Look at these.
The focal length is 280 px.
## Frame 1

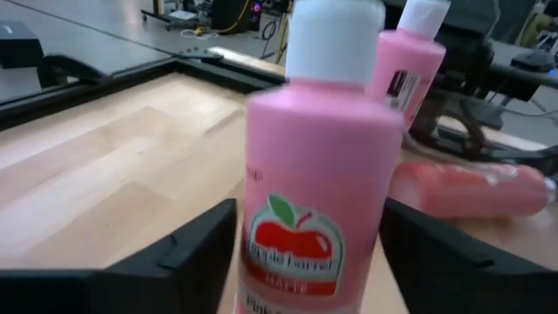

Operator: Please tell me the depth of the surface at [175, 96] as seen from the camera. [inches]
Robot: 14.7
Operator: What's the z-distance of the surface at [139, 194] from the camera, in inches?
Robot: 8.7
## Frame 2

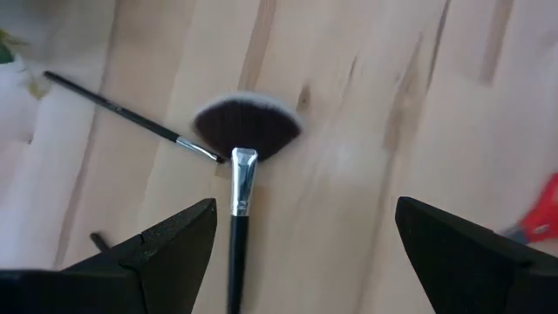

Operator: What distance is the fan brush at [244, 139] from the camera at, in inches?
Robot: 7.4
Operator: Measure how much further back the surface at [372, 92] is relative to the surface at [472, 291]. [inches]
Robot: 5.1
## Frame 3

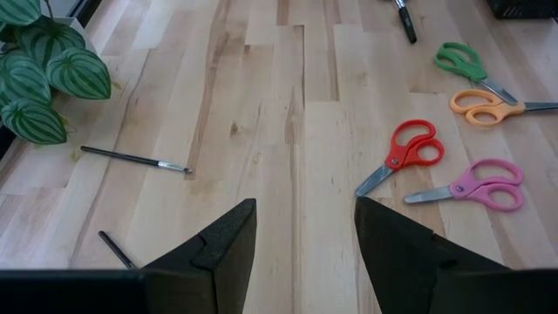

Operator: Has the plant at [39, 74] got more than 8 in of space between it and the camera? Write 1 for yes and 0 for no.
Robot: 1
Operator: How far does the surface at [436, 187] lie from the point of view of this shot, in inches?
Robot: 11.2
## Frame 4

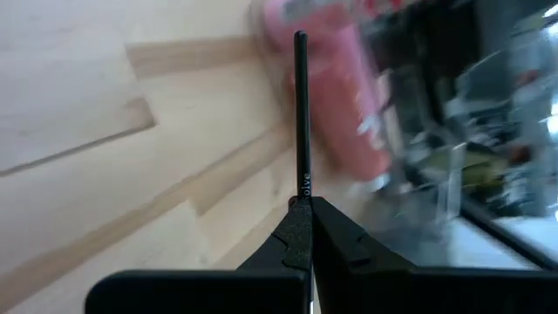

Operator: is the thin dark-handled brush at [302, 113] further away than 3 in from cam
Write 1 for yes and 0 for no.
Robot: 1
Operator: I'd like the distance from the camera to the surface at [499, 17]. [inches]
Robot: 11.0
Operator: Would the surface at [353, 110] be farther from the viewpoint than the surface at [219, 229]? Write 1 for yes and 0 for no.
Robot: 1
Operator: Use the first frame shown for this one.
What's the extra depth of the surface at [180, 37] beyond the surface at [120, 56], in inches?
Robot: 32.7
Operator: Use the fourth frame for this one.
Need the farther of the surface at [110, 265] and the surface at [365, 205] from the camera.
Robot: surface at [365, 205]
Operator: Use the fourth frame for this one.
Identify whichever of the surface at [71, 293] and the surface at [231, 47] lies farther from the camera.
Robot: surface at [231, 47]
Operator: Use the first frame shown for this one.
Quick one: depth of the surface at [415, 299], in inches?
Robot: 3.2
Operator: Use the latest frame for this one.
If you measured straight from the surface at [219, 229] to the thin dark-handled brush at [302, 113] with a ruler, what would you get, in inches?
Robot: 4.1
